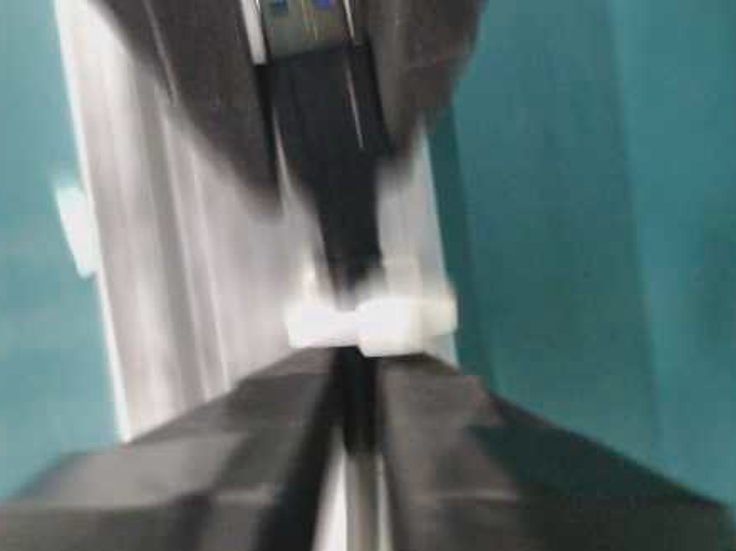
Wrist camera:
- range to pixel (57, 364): 20.8 cm
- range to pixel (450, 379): 12.9 cm
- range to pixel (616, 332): 21.7 cm
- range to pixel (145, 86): 18.4 cm
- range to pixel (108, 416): 20.9 cm
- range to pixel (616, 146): 21.7 cm
